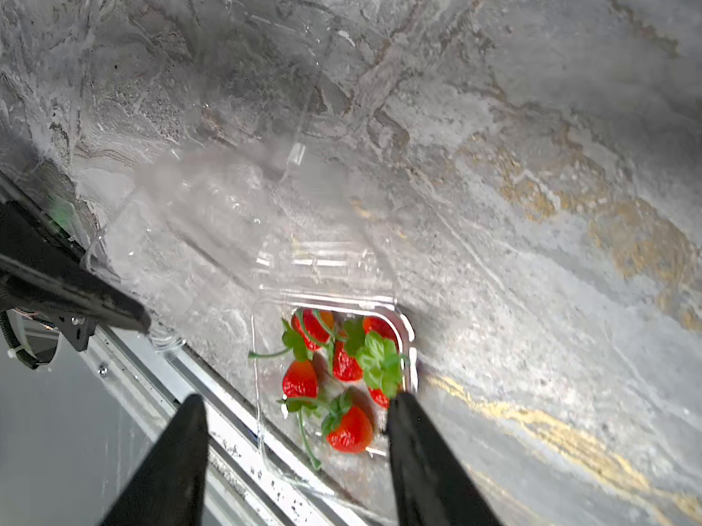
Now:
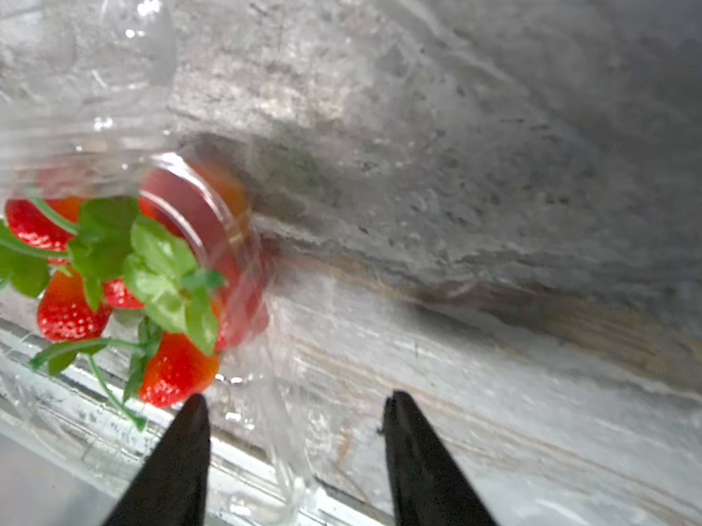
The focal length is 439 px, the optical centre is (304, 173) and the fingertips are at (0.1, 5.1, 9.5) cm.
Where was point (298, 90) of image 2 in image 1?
[443, 295]
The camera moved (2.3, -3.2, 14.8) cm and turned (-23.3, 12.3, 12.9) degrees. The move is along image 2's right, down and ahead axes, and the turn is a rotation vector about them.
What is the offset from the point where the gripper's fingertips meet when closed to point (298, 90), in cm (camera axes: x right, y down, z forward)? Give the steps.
In image 1: (443, 295)
Lens distortion: small
Without the rotation = (443, 295) rotated by (23.3, -12.3, -12.9) degrees = (345, 91)
Disparity in x = 345 − 298 = 47 px
Pixels from centre = 345 − 304 = 41 px
Depth = (focal length × move right − pixels from centre × move ahead) ÷ disparity = (439 × 2.3 − 41 × 14.8) ÷ 47 = (1009.7 − 606.8) ÷ 47 = 402.9 ÷ 47 = 8.6 cm
Right of the camera = (x − centre x) × depth ÷ focal length = (298 − 304) × 8.6 ÷ 439 = -0.1 cm
Down from the camera = (y − centre y) × depth ÷ focal length = (90 − 173) × 8.6 ÷ 439 = -1.6 cm
From the fingertips = (right, down, depth) − fingertips = (-0.1, -1.6, 8.6) − (0.1, 5.1, 9.5) = (-0.2, -6.7, -0.9) cm
Would closing now pinch that exact spot? no
